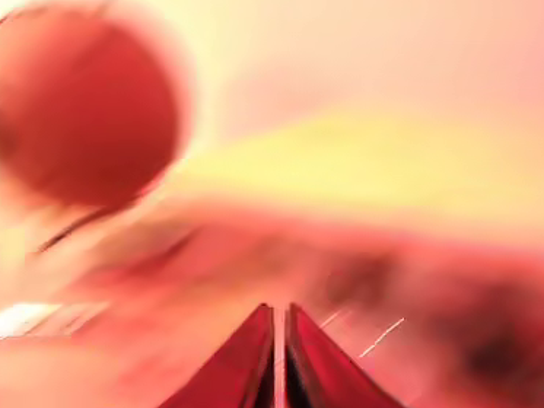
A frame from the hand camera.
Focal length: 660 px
The spot at pixel x=257, y=335 — depth? Report lengths in mm. Format: JSON
=> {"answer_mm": 114}
the camera and the spot at pixel x=442, y=143 more than 1000 mm apart? Format: JSON
=> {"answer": false}
Find the depth of the spot at pixel x=302, y=348. Report lengths in mm. Format: JSON
=> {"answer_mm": 109}
For this image, determine the depth of the spot at pixel x=247, y=338. Report lengths in mm. Format: JSON
=> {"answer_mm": 113}
From the camera, how far is the spot at pixel x=340, y=38? Report lengths in mm. Format: JSON
=> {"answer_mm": 839}
Okay, the spot at pixel x=428, y=341 versus the spot at pixel x=185, y=70: which one's closer to the camera? Format: JSON
=> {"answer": "spot at pixel x=428, y=341"}
